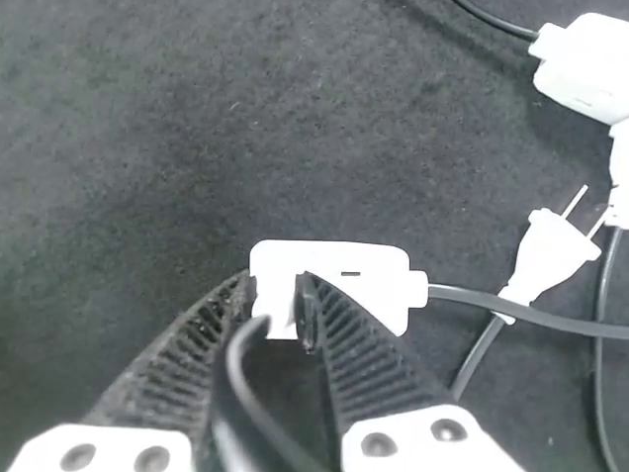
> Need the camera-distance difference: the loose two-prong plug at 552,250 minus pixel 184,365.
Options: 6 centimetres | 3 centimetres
6 centimetres
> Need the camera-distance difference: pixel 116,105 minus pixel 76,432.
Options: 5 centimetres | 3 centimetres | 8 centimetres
8 centimetres
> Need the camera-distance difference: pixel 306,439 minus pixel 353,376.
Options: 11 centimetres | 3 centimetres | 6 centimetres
6 centimetres
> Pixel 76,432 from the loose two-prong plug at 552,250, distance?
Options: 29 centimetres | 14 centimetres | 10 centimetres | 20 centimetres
14 centimetres
